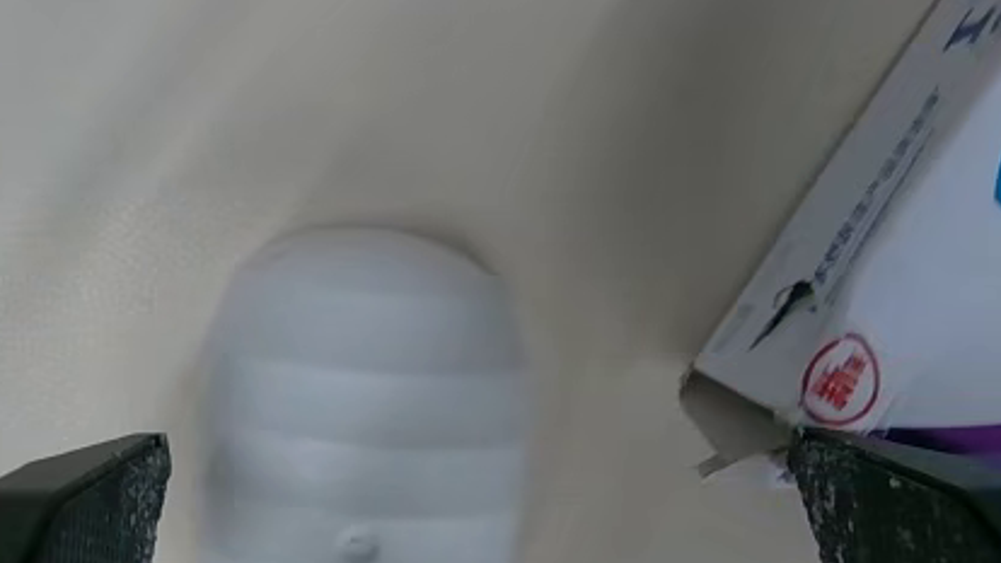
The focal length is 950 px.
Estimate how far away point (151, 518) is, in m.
0.100
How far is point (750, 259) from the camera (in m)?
0.130
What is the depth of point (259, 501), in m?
0.123
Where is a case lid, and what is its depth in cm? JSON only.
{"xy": [361, 501], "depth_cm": 12.4}
